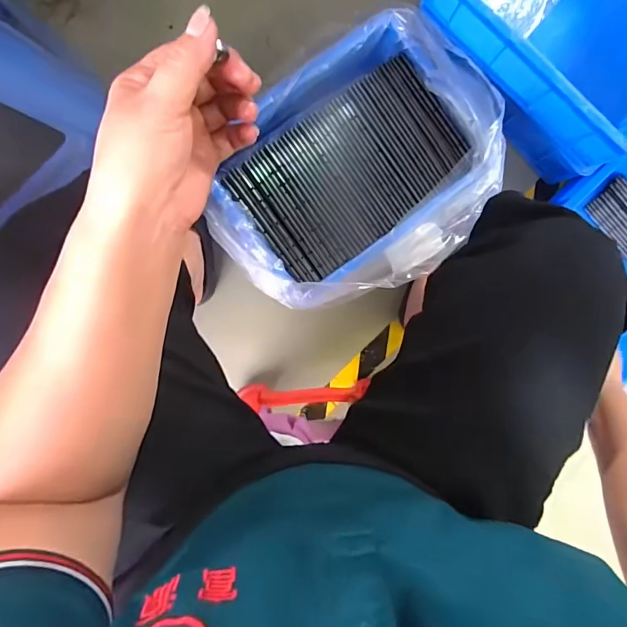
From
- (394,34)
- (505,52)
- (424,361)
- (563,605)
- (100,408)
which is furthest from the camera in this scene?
(394,34)

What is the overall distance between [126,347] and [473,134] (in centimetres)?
60.6

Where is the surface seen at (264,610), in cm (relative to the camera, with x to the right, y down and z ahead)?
(-2.0, 13.2, 21.3)

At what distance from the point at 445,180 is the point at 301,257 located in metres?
0.26

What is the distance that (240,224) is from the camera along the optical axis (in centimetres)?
66.2

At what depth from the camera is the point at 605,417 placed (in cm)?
46.3

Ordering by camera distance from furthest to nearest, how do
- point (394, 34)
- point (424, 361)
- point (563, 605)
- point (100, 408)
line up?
point (394, 34) → point (424, 361) → point (100, 408) → point (563, 605)

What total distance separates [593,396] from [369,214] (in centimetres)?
42.5

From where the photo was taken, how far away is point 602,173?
683 millimetres

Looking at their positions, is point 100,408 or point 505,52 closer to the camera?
point 100,408

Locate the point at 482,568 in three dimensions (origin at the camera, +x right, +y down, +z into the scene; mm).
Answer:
(87, 126, 226)

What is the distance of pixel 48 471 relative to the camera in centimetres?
27.7

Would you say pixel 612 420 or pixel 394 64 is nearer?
pixel 612 420

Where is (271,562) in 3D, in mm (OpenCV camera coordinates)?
(-19, 123, 236)

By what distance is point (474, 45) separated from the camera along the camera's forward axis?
23.98 inches

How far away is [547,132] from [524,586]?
0.69 m

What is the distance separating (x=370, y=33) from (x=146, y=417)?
2.104ft

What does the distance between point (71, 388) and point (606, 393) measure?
510 millimetres

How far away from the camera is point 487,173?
596mm

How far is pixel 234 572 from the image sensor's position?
23.3cm

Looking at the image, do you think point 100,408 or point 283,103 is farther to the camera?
point 283,103

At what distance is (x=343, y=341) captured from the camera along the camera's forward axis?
0.80m

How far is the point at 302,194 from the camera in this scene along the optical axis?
0.68 meters
